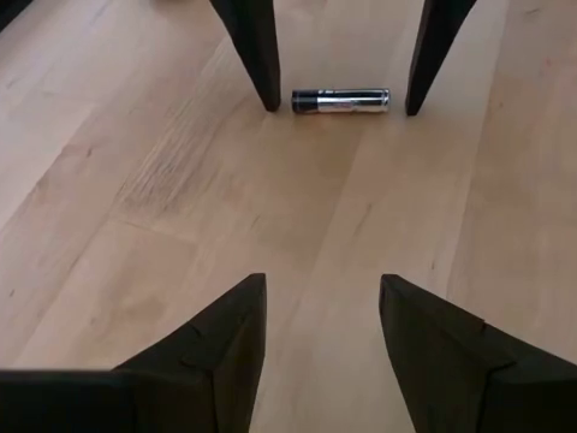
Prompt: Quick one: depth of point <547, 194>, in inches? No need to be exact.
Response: 6in

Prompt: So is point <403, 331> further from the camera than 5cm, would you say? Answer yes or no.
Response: yes

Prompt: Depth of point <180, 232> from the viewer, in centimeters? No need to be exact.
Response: 16cm

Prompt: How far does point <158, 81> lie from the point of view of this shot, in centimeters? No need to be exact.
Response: 21cm

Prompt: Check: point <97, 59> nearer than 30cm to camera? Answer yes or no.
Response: yes

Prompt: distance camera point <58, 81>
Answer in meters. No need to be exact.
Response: 0.22m

